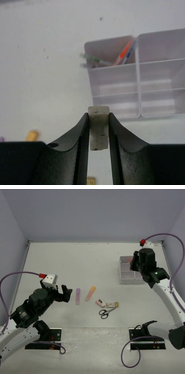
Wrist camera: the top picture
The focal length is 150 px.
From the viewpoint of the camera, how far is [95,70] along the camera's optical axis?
0.968ft

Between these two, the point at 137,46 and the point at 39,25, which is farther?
the point at 39,25

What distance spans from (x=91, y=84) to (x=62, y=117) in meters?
0.150

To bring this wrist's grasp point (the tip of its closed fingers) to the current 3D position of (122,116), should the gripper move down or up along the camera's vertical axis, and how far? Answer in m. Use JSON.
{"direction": "down", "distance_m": 0.039}

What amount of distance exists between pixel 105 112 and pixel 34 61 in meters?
0.384

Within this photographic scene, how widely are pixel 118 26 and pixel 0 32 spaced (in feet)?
1.234

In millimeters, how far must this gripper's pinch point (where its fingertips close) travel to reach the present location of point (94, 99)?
164

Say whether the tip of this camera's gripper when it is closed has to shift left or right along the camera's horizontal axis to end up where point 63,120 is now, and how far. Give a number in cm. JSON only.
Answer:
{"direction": "left", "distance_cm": 8.4}

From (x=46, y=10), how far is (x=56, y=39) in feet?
0.350

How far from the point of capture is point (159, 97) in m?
0.347

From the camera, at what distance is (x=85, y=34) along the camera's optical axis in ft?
1.437

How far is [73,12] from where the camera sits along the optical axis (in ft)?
1.507

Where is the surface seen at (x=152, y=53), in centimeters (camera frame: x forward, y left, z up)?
(29.1, -11.7, 7.7)

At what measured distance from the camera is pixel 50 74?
438mm

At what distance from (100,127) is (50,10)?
465mm

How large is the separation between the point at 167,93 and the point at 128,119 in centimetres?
11.3

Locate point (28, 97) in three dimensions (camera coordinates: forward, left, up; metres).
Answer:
(0.440, 0.182, -0.014)

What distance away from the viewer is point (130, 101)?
361 mm

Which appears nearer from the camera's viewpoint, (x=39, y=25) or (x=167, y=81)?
(x=167, y=81)

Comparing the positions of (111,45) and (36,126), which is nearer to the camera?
(111,45)

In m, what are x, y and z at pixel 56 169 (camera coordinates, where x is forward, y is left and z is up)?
(0.031, 0.007, -0.016)

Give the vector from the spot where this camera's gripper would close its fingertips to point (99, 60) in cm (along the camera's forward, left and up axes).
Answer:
(15.5, -0.8, 8.4)

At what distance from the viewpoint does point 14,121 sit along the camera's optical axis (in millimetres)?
435

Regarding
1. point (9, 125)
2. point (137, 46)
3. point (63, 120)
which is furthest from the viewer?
point (9, 125)

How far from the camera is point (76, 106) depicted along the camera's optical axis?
16.00 inches

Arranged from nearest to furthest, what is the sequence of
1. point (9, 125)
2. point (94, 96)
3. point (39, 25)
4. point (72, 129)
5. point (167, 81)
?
point (72, 129) → point (94, 96) → point (167, 81) → point (9, 125) → point (39, 25)

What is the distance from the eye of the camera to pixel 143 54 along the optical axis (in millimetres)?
296
